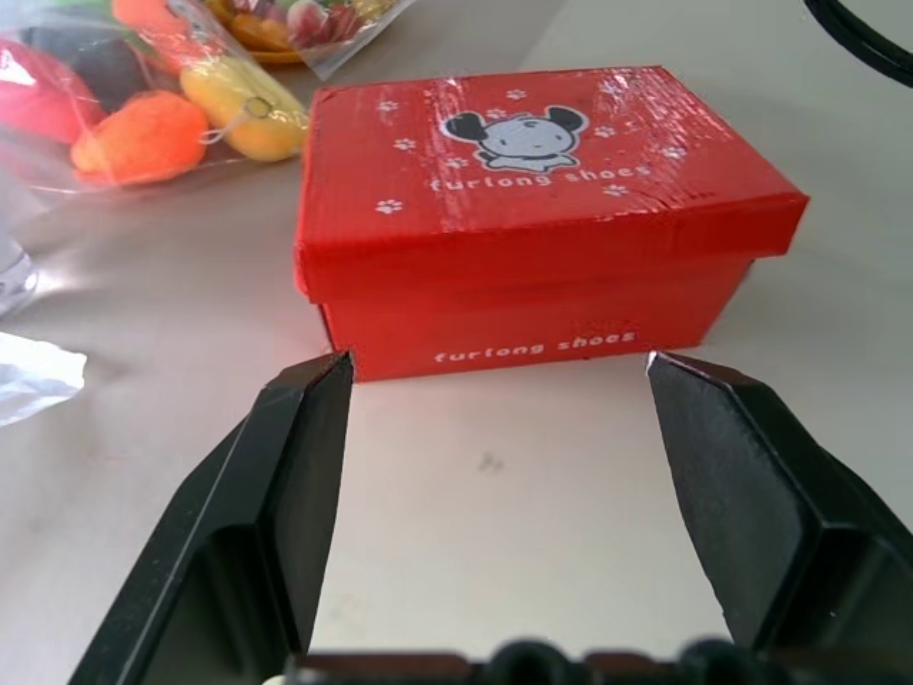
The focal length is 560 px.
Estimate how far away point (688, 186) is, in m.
0.22
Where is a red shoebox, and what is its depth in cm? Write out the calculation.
Pixel: (508, 220)
Edge pixels: (296, 239), (799, 191)
Size in pixels = √((799 − 296)² + (239 − 191)²) = 505 px
Physical size ≈ 19.0 cm
Distance from the camera = focal length × physical size / size in pixels = 560 × 19.0 / 505 = 21.1 cm
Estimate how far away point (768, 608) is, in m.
0.07
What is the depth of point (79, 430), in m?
0.25
